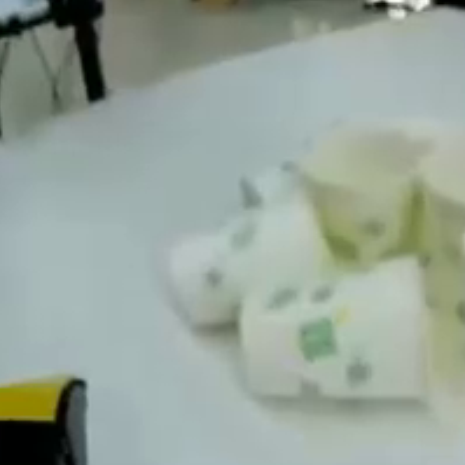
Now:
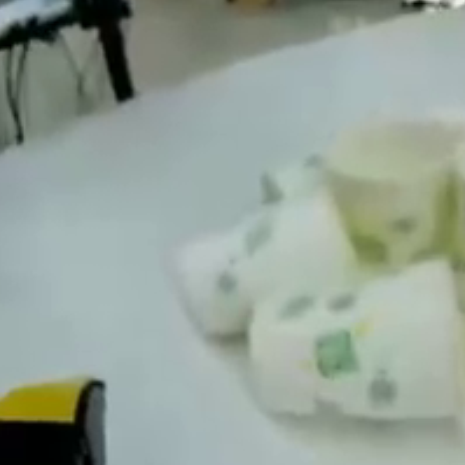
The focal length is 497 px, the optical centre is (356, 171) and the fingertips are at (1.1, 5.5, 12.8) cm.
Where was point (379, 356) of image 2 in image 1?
[354, 344]
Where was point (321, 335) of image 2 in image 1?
[304, 323]
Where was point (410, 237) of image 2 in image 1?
[379, 238]
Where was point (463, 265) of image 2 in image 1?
[429, 261]
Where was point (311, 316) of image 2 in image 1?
[294, 307]
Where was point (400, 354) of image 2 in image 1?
[373, 341]
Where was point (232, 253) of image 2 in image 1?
[219, 252]
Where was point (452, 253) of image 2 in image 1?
[419, 252]
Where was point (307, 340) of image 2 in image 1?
[291, 328]
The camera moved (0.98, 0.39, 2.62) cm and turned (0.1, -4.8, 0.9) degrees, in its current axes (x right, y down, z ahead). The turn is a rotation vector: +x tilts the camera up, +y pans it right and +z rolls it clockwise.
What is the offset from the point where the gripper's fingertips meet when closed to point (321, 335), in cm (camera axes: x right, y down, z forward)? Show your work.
Same point in image 1: (304, 323)
Lens distortion: small
Without the rotation = (304, 323) rotated by (-0.1, 4.8, -0.9) degrees = (348, 324)
Parallax in x = 348 − 321 = 27 px
Pixels from centre = 348 − 356 = -8 px
Depth = (focal length × move right − pixels from centre × move ahead) / parallax = (497 × 0.98 − (-8) × 2.62) / 27 = (487.06 − (-20.96)) / 27 = 508.02 / 27 = 18.8 cm
Right of the camera ≈ -1.4 cm
Down from the camera ≈ 6.5 cm
Offset = (right, down, depth) − fingertips = (-1.4, 6.5, 18.8) − (1.1, 5.5, 12.8) = (-2.5, 1.0, 6.0) cm
Is that point where the fingertips would close? no
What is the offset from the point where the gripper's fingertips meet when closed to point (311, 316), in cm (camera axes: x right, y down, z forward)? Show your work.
Same point in image 1: (294, 307)
Lens distortion: small
Without the rotation = (294, 307) rotated by (-0.1, 4.8, -0.9) degrees = (338, 308)
Parallax in x = 338 − 311 = 27 px
Pixels from centre = 338 − 356 = -18 px
Depth = (focal length × move right − pixels from centre × move ahead) / parallax = (497 × 0.98 − (-18) × 2.62) / 27 = (487.06 − (-47.16)) / 27 = 534.22 / 27 = 19.8 cm
Right of the camera ≈ -1.8 cm
Down from the camera ≈ 6.0 cm
Offset = (right, down, depth) − fingertips = (-1.8, 6.0, 19.8) − (1.1, 5.5, 12.8) = (-2.9, 0.5, 7.0) cm
Is that point where the fingertips would close? no
